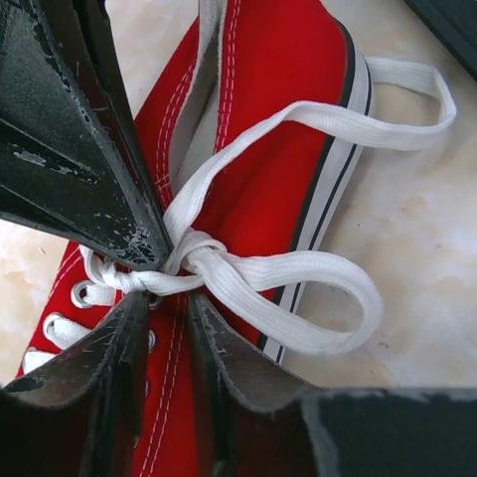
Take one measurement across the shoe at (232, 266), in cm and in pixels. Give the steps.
Actual span: about 14.9 cm
Edge pixels: (137, 447), (351, 43)
Span in pixels = sqrt((351 - 137)^2 + (447 - 43)^2) = 457 px
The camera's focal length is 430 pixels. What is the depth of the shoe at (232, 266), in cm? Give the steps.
Distance = focal length * actual span / span in pixels = 430 * 14.9 / 457 = 14.0 cm
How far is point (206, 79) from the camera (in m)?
0.146
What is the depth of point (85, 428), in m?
0.063
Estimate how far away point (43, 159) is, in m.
0.114
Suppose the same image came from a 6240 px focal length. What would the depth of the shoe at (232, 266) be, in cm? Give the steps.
Distance = focal length * actual span / span in pixels = 6240 * 14.9 / 457 = 203.4 cm
